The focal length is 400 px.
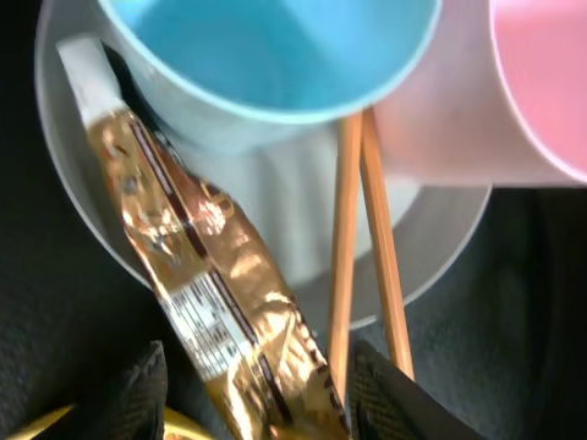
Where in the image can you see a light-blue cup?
(272,55)

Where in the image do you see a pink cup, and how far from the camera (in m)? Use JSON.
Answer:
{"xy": [571, 86], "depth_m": 0.136}

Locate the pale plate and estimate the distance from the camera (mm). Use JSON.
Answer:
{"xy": [418, 232], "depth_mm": 184}

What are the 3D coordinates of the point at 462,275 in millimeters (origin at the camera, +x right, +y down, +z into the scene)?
(83, 28, 203)

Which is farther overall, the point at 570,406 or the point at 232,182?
the point at 570,406

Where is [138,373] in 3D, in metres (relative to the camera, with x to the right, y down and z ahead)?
(-0.029, 0.029, 0.072)

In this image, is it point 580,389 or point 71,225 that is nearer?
point 71,225

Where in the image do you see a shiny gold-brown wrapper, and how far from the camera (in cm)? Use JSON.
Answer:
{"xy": [198, 257], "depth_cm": 11.4}

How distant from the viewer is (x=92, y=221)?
0.408 ft

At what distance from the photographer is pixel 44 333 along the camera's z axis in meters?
0.14

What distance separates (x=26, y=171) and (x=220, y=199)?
81 millimetres

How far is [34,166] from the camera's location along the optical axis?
14.1cm

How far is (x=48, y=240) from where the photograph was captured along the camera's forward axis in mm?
141

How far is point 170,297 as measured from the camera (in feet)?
0.38

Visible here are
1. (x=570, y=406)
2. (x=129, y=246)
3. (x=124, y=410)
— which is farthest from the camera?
(x=570, y=406)

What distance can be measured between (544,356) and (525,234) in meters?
0.07

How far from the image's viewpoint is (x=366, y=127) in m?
0.14

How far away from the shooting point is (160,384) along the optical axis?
0.286 ft

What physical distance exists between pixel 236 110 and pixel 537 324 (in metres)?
0.21

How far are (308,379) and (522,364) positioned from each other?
0.15 m

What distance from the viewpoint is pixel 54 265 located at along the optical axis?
141mm

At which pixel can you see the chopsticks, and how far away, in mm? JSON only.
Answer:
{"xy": [345, 245], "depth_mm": 147}
